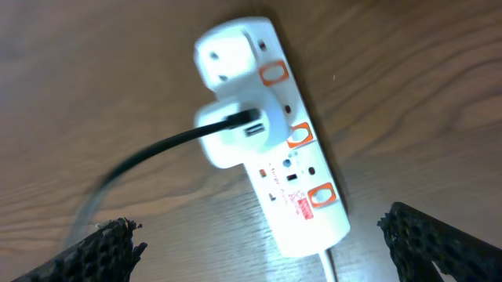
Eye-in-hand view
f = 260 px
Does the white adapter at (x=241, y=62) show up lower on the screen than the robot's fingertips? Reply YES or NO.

NO

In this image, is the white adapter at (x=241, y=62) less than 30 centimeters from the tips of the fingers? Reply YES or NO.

YES

